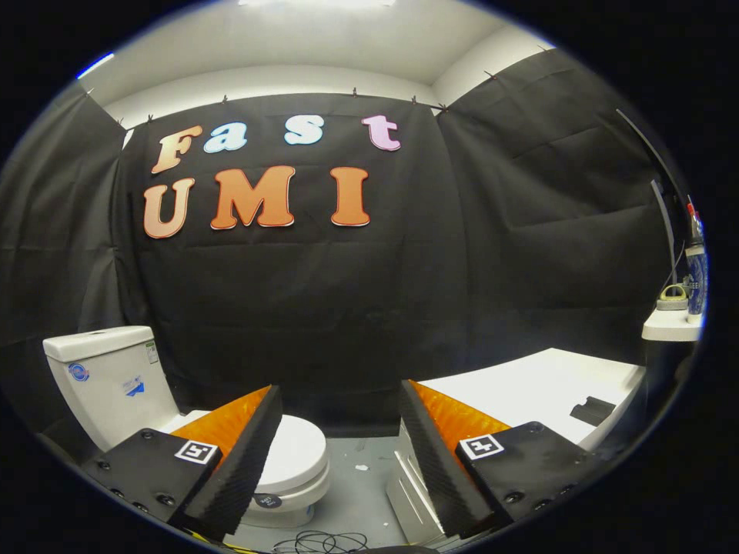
Distance from the surface at <244, 250> to the surface at <229, 354> (millimeters)?
roughly 580mm
Could you check which is nearer to the camera, the surface at <442, 142> or the surface at <244, 250>?
the surface at <244, 250>
Depth reading at the surface at <229, 354> (millimeters)?
roughly 1025mm
Please report the distance between the lens and the surface at <292, 215>. (Unit: millimeters)
roughly 1080mm
